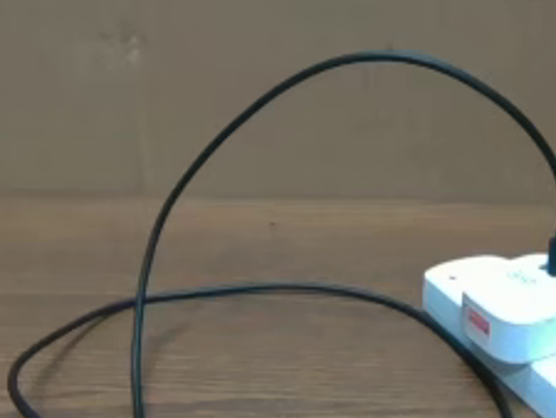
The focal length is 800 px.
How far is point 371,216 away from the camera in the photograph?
0.609 metres

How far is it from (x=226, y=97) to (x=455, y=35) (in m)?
0.177

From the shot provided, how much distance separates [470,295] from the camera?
0.399 m

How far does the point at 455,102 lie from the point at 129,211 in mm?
264

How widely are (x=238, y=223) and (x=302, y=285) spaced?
104mm

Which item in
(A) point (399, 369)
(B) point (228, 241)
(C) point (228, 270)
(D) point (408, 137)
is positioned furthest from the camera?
(D) point (408, 137)

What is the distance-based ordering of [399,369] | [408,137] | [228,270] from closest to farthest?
[399,369]
[228,270]
[408,137]

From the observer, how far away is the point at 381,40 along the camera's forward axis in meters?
0.592

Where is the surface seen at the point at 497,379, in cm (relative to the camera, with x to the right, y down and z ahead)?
(11.6, 9.0, 41.8)

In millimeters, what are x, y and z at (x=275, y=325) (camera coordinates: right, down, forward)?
(-1, 69, 473)

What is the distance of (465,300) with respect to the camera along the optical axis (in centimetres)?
40.3

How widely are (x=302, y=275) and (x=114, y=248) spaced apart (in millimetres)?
140

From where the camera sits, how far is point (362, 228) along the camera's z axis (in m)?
0.587

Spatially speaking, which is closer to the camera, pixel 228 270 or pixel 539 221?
pixel 228 270

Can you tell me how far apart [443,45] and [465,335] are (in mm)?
244

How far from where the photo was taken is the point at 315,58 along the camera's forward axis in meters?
0.602

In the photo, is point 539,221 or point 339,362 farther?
point 539,221

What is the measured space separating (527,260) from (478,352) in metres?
0.056

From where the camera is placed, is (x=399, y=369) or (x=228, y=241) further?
(x=228, y=241)

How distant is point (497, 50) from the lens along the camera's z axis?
585mm

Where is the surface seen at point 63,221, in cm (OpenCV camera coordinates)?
(-16.3, 1.0, 61.2)

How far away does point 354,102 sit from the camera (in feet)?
2.011

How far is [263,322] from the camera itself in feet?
1.562
